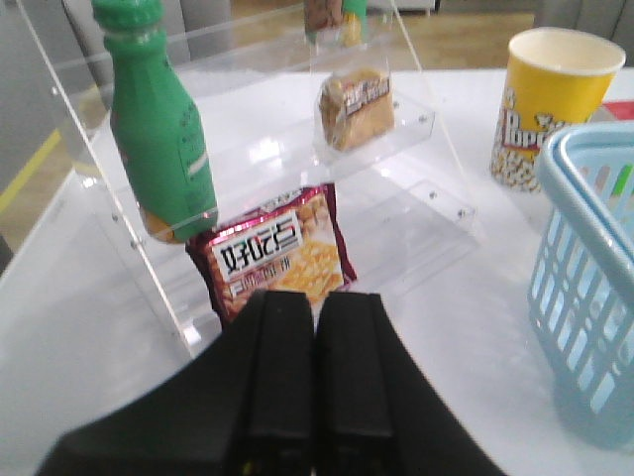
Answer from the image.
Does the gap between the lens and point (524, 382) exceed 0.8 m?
no
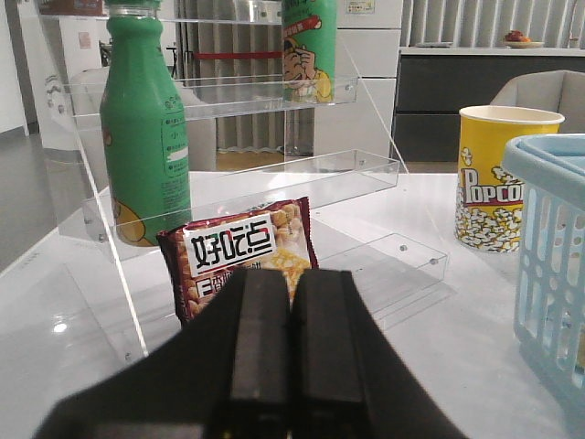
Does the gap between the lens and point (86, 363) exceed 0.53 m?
no
